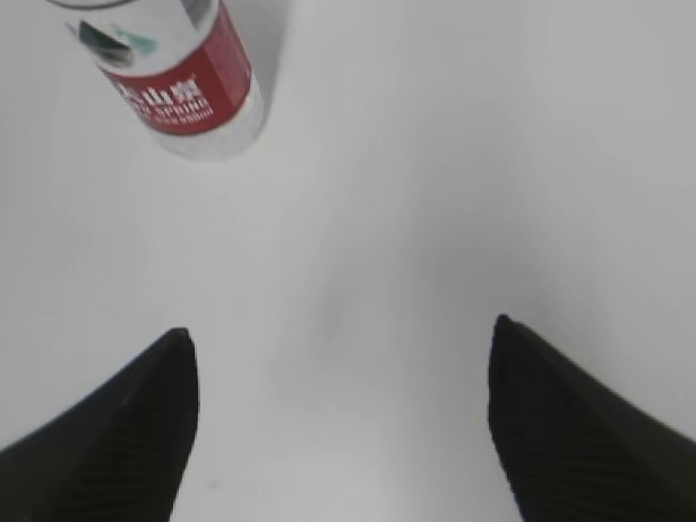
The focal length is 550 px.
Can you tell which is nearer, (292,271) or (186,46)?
(186,46)

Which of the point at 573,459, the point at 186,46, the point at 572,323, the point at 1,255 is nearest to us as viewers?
the point at 573,459

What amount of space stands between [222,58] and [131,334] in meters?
0.143

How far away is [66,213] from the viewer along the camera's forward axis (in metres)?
0.307

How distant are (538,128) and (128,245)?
8.96 inches

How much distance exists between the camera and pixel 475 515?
0.245 meters

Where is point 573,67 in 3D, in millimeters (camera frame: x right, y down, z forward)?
(124, -107, 306)

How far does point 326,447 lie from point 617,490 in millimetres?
201

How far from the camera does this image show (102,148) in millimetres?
318

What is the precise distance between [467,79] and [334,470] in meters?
0.216

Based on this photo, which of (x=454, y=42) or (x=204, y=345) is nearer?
(x=204, y=345)

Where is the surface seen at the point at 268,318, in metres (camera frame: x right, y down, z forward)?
(-0.040, 0.029, 0.279)

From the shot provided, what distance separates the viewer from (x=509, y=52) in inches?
12.30

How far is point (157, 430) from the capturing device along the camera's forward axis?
98 millimetres

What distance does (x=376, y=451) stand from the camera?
0.256m

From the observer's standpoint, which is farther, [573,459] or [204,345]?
[204,345]

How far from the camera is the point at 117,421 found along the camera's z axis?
3.27 inches

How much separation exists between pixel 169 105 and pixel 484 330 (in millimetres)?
179

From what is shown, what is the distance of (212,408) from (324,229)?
104 mm

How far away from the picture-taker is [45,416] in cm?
27.5

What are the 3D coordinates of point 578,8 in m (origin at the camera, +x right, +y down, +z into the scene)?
(0.133, -0.145, 0.317)

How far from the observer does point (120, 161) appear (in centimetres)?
31.4

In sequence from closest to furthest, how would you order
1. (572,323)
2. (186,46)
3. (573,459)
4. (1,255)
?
(573,459) < (186,46) < (572,323) < (1,255)
